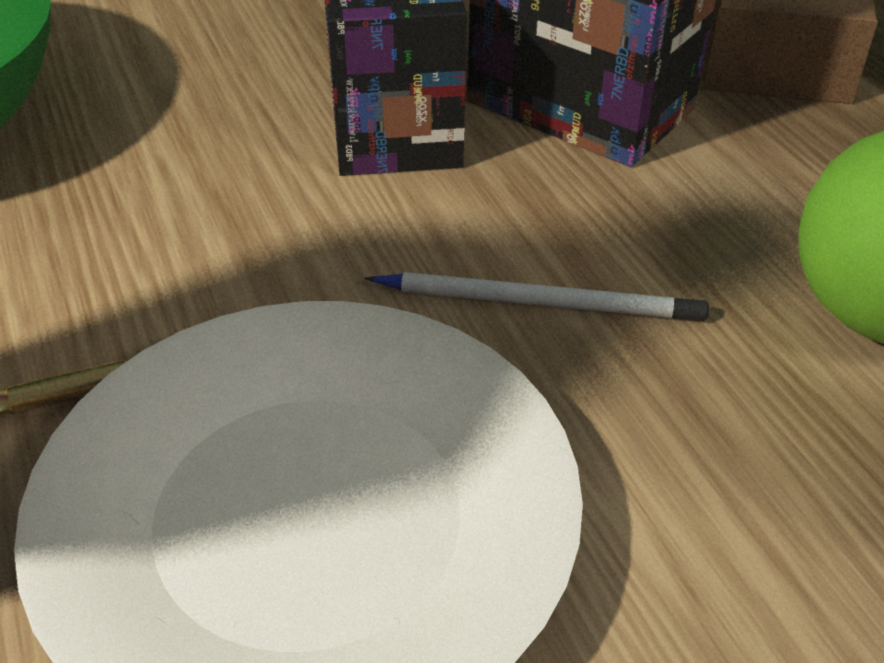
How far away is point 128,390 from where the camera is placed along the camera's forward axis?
14.53 inches

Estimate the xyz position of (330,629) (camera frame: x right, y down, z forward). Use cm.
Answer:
(-3.3, 8.8, 31.5)

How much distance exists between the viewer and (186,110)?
0.53 meters

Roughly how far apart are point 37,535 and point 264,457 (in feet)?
0.25

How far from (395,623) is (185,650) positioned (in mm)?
61

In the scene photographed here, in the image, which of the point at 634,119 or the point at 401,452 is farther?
the point at 634,119

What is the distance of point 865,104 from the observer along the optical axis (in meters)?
0.53

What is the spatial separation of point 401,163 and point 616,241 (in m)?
0.11

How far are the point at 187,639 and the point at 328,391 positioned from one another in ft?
0.35

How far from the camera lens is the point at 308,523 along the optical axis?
0.34 m

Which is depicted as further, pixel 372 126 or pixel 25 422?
pixel 372 126

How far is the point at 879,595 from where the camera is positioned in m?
0.33

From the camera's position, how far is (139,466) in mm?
354

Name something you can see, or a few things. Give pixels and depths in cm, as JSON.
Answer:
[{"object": "plate", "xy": [301, 499], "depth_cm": 35.0}]

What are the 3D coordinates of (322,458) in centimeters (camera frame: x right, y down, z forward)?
(-4.1, 4.3, 36.2)

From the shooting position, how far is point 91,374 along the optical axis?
1.256ft

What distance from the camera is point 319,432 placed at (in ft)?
1.22

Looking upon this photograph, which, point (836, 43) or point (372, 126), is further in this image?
point (836, 43)
